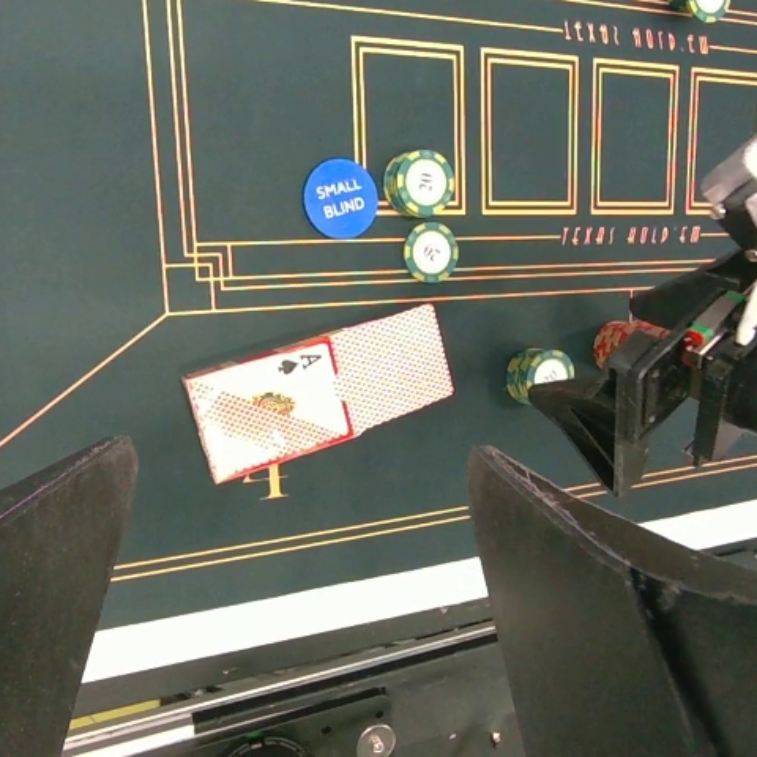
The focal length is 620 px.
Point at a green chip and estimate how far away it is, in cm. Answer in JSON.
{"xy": [432, 248], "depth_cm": 40.9}
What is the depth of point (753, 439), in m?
0.534
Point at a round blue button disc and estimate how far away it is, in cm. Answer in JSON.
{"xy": [341, 193], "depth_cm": 38.5}
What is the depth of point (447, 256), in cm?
41.3
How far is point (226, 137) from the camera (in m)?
0.362
